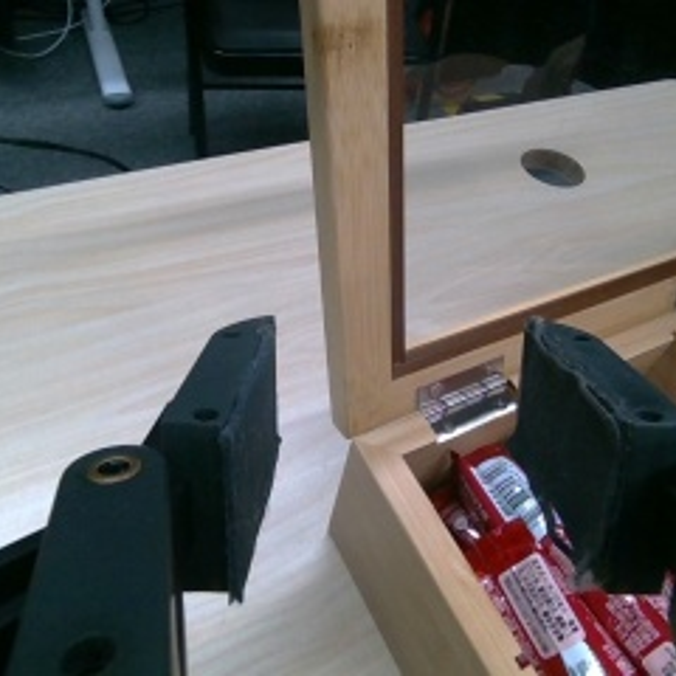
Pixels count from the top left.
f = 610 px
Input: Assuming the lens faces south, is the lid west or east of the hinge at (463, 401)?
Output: west
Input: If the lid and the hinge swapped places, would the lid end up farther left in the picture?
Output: yes
